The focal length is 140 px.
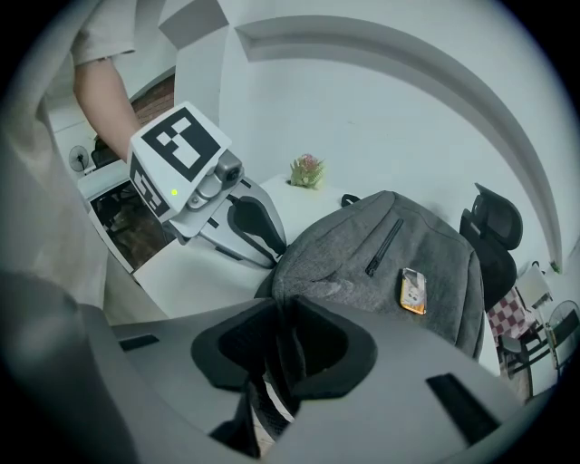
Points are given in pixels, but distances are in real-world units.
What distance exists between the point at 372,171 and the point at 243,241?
719mm

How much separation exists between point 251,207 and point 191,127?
0.368 ft

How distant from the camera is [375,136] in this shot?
1.650ft

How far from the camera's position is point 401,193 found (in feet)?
1.96

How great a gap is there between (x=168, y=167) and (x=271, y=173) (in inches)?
30.01

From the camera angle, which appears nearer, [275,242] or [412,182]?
[275,242]

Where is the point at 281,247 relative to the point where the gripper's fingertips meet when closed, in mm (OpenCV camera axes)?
(-3, -27, 81)

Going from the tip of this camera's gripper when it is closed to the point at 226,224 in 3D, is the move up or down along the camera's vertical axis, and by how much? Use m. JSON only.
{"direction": "up", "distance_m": 0.058}

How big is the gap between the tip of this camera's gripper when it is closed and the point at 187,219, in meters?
0.11

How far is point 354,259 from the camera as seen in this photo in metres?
0.17

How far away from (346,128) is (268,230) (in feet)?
2.16

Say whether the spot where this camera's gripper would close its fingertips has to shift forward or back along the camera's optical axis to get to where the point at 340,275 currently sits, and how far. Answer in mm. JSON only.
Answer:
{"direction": "forward", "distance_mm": 42}

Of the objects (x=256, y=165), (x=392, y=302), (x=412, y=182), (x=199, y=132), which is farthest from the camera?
(x=256, y=165)

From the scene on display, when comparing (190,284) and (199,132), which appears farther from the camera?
(190,284)

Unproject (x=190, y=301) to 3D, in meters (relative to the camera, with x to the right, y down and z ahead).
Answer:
(-0.133, 0.098, 0.150)

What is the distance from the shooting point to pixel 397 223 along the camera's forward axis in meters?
0.24

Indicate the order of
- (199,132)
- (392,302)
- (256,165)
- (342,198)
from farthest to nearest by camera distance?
(256,165)
(342,198)
(392,302)
(199,132)

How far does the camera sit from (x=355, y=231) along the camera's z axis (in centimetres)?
19.5

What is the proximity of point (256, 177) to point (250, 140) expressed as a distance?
222 millimetres

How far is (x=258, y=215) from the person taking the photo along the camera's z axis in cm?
18.1

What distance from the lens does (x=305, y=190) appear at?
0.48 meters

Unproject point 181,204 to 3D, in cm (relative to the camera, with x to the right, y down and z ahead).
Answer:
(-7.8, -1.8, 8.5)

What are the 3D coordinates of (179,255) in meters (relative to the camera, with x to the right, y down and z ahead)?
(-0.190, 0.045, 0.201)

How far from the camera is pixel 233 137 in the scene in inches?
27.30

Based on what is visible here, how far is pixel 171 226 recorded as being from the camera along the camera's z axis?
0.344 ft

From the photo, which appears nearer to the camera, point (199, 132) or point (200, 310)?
point (199, 132)

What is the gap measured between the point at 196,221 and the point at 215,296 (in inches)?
4.32
